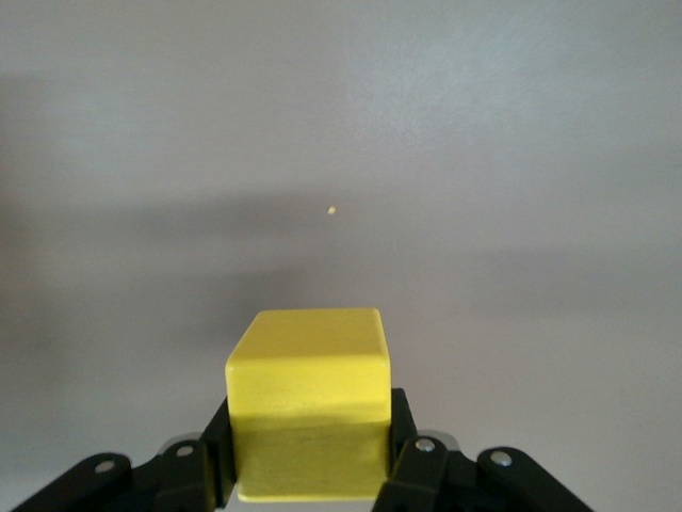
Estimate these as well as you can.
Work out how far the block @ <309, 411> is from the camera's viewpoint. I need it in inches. Depth: 5.0 in.
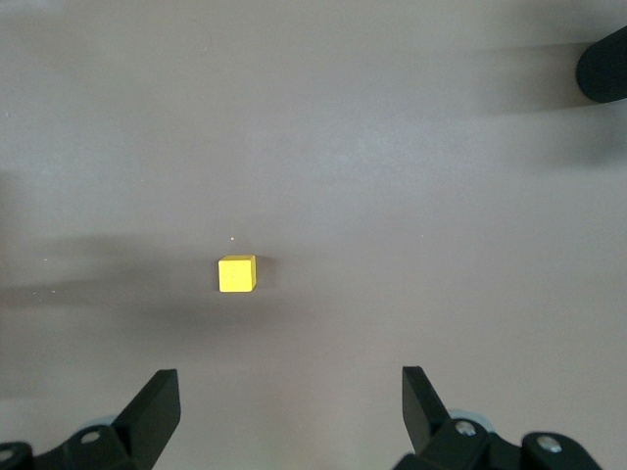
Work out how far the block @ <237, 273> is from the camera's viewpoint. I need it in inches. Depth: 22.3 in.
